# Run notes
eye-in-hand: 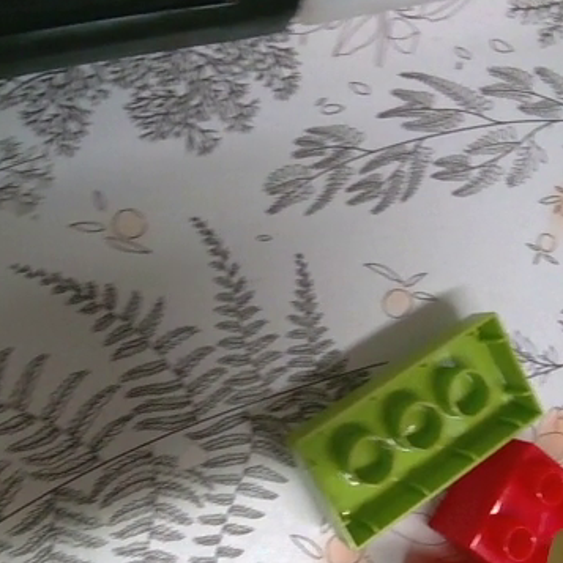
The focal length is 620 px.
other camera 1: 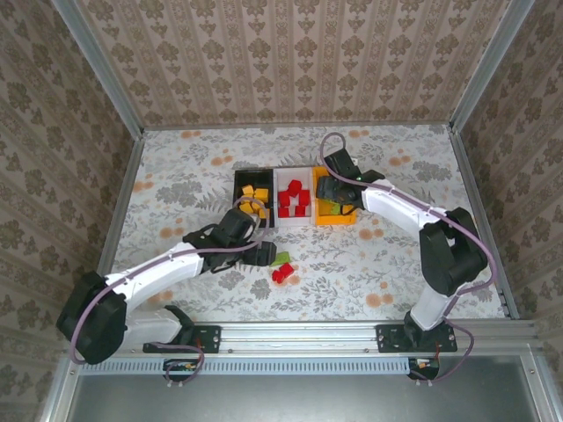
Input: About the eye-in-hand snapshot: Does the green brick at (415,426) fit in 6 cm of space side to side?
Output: yes
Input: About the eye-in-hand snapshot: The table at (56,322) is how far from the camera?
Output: 14.2 cm
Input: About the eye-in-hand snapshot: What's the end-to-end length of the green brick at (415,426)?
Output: 6.3 cm
